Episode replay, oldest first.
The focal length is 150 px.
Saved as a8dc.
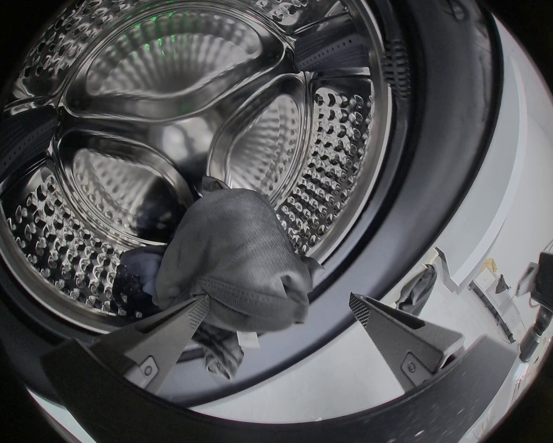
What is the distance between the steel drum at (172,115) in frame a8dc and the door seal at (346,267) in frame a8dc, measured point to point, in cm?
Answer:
Just about 30.8 centimetres.
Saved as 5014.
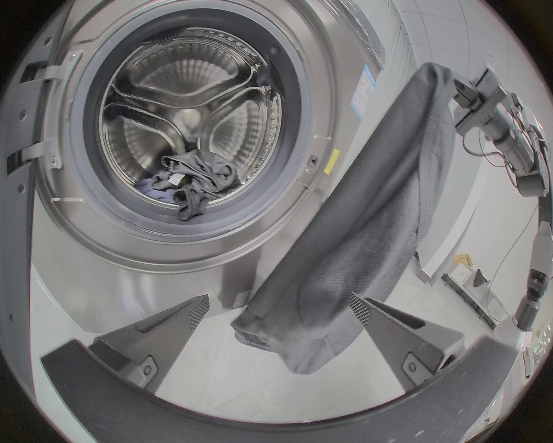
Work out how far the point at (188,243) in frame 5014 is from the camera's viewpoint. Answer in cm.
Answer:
Somewhere near 21.2 centimetres.
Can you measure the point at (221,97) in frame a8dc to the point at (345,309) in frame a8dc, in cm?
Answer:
approx 32.4 centimetres
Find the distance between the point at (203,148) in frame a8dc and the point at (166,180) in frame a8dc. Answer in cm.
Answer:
I get 8.3 centimetres.
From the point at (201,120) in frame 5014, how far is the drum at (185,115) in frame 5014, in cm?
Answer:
Somewhere around 4.8 centimetres.
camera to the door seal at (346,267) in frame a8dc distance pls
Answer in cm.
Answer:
I'd estimate 14.7 centimetres.
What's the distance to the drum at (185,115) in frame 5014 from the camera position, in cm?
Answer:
30.9 centimetres or so.
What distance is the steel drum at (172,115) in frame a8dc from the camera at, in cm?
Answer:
It's roughly 16.4 centimetres from the lens.
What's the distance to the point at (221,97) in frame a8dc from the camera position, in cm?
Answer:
18.0 centimetres or so.
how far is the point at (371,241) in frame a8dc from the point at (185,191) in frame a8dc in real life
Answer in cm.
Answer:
My estimate is 28.1 centimetres.
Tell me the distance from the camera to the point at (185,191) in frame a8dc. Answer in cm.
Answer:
Around 23.4 centimetres.
